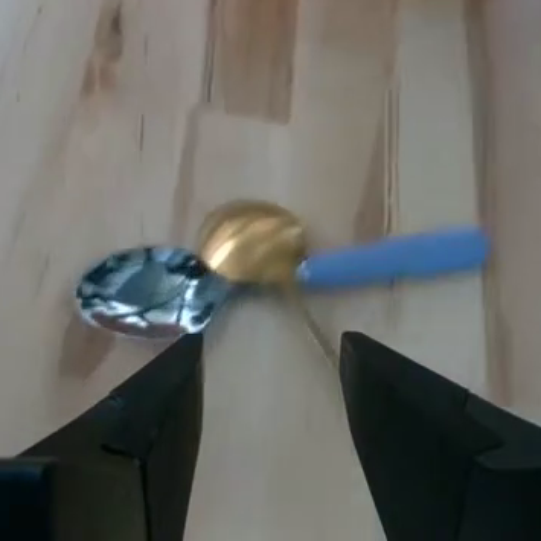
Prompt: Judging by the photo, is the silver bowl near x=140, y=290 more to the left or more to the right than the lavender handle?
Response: Left.

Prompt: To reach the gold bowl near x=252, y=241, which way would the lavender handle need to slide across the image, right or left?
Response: Left.

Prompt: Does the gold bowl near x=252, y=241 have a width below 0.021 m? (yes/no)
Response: No.

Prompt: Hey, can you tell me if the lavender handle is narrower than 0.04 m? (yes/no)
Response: Yes.

